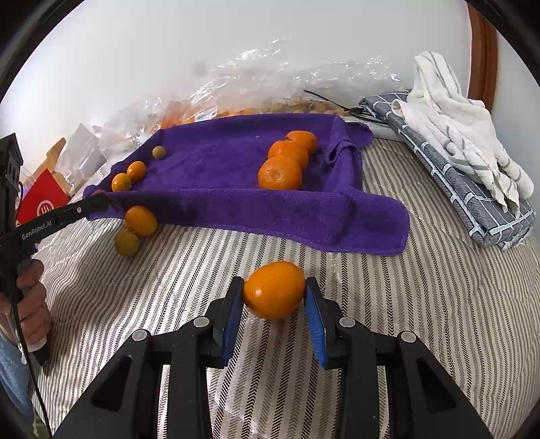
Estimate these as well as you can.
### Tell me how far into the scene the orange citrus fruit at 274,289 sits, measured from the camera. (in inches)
3.9 inches

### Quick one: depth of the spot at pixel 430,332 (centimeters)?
9.6 centimeters

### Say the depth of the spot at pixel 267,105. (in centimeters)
33.6 centimeters

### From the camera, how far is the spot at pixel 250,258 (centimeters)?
15.7 centimeters

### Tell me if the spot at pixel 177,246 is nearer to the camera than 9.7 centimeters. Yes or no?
no

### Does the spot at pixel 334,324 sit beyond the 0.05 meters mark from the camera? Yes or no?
yes

